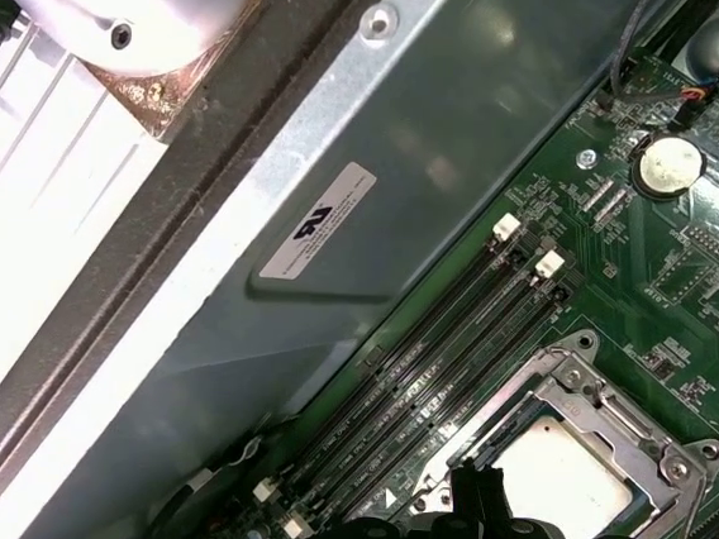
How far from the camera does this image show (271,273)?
10.6 cm

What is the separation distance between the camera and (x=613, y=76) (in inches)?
6.56

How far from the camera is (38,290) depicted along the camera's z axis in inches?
12.30

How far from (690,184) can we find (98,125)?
0.310 m

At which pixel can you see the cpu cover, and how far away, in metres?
(608, 419), 0.176 metres

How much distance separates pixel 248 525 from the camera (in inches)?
9.00

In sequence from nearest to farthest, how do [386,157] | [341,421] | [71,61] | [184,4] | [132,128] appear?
[386,157], [341,421], [184,4], [132,128], [71,61]

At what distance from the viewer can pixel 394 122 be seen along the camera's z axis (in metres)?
0.098

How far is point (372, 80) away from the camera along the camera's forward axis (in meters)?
0.062

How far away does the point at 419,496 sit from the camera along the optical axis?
0.662ft

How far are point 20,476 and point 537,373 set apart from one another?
0.164m

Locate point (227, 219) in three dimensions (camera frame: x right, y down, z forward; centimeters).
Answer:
(-1.8, -0.7, 6.7)

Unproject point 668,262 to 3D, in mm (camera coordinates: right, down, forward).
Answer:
(112, -3, 178)

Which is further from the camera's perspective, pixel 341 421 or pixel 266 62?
pixel 341 421

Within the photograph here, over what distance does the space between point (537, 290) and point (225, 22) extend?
0.204 meters

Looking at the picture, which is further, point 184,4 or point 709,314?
point 184,4

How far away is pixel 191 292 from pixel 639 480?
6.84 inches

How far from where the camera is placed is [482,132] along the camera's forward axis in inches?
5.61
